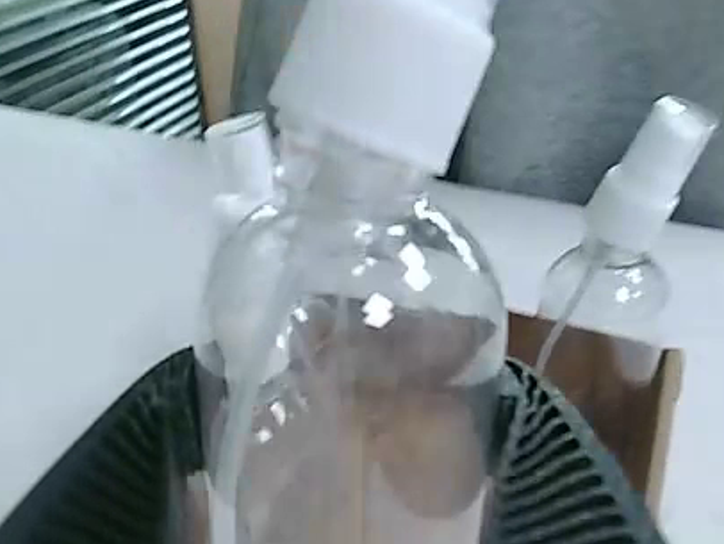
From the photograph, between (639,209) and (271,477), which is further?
(639,209)

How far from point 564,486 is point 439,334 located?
0.024 meters

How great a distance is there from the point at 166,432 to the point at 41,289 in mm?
363

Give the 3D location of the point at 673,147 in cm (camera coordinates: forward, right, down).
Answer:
(24.5, 9.4, -3.8)

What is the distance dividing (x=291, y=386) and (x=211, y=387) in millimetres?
14

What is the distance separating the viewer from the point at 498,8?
460 mm

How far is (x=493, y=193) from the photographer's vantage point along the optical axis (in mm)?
540

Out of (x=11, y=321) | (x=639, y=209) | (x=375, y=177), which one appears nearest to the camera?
(x=375, y=177)

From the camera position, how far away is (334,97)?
0.088 metres

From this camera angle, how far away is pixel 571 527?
9.2cm

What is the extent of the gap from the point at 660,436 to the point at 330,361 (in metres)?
0.181

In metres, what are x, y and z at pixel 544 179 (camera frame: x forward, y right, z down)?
(0.502, 0.114, -0.058)

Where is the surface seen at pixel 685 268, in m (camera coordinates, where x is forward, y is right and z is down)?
(0.470, 0.188, -0.002)

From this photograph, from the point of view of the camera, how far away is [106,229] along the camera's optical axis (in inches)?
19.54

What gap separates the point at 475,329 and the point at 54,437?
0.940ft

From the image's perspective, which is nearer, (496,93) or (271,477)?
(271,477)

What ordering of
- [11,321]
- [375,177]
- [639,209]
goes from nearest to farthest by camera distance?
[375,177] → [639,209] → [11,321]

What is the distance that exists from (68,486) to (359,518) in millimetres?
40

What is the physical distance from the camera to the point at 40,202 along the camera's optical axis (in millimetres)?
527

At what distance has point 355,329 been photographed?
0.102 m

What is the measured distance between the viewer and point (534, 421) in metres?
0.111

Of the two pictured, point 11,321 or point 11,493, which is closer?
point 11,493

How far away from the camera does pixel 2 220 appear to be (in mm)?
507
